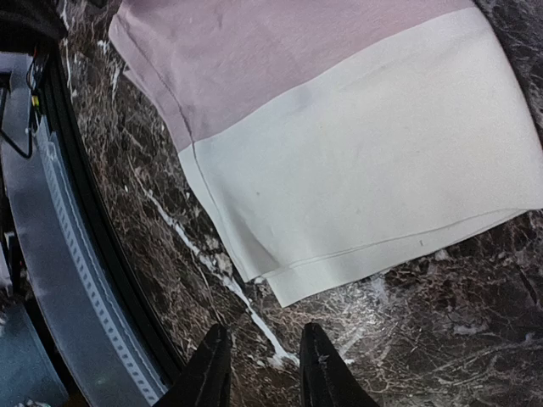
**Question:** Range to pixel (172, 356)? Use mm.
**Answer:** approx. 212mm

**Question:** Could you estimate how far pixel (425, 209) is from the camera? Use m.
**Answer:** approx. 0.100m

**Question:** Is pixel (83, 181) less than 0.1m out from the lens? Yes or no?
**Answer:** no

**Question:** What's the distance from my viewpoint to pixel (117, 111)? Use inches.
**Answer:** approx. 7.9in

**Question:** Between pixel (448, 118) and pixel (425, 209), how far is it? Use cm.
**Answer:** approx. 3.6cm

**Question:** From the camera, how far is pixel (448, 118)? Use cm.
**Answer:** approx. 9.1cm

